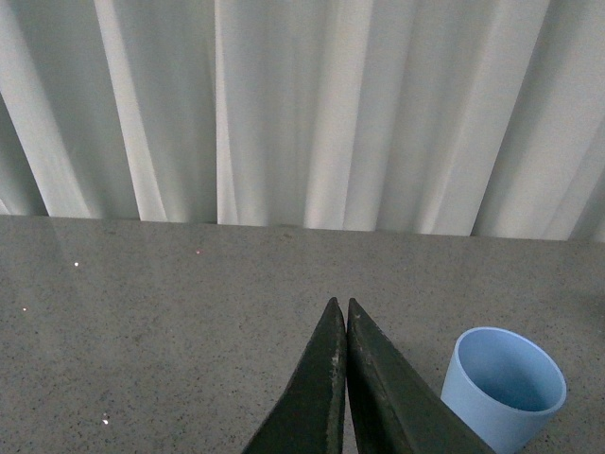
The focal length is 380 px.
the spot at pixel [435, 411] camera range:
2.5 inches
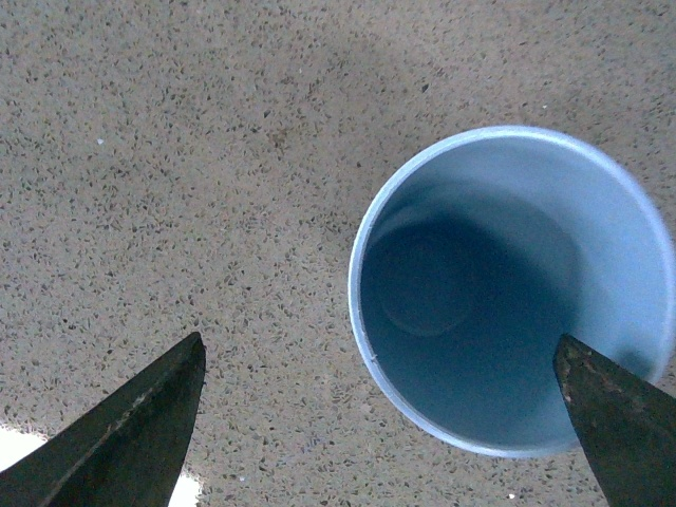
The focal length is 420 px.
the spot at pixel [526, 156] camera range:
4.2 inches
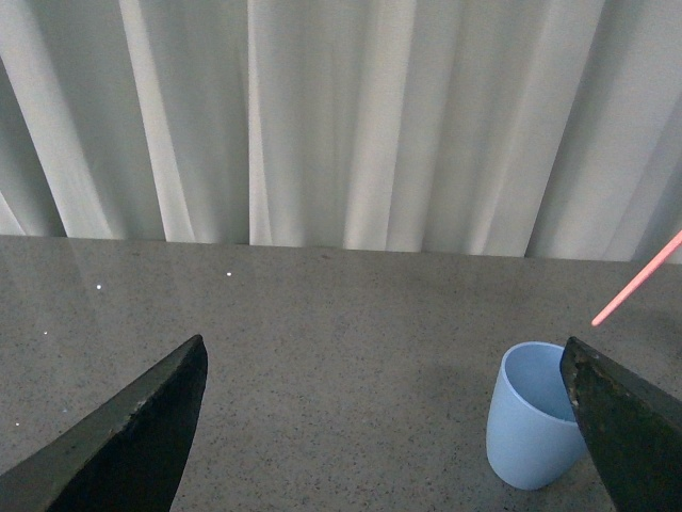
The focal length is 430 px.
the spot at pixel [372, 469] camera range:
14.0 inches
